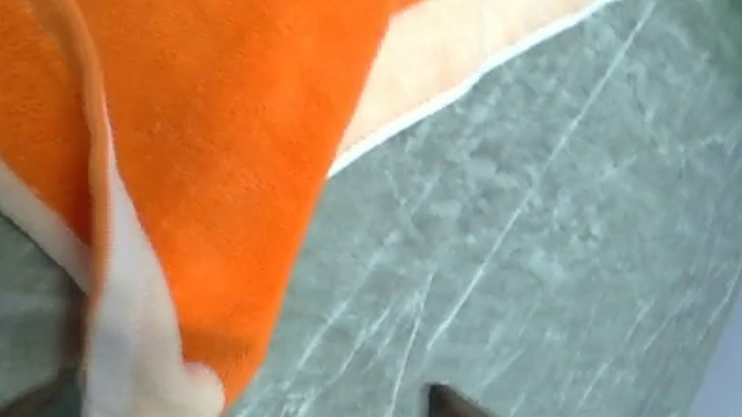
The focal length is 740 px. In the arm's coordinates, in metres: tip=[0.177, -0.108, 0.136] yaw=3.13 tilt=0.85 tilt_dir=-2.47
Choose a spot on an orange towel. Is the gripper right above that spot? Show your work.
Orange towel: pixel (143, 44)
Spot straight below the gripper: (5, 245)
Error right in the image ≈ 0.049 m
Error up in the image ≈ 0.062 m
Image right, in the arm's axes = (cos(yaw), sin(yaw)) = (cos(3.13), sin(3.13)) = (-1.000, 0.012)
Image up, in the arm's axes = (-sin(yaw), cos(yaw)) = (-0.012, -1.000)
Move = error right * image right + error up * image up = 0.049 * (-1.000, 0.012) + 0.062 * (-0.012, -1.000) = (-0.050, -0.061) m
Target = tip + move = (0.177, -0.108) + (-0.050, -0.061) = (0.127, -0.169) m
Distance to move = sqrt((-0.050)^2 + (-0.061)^2) = 0.079 m
Lined up (within 0.02 m)? 0.079 >= 0.02, so no
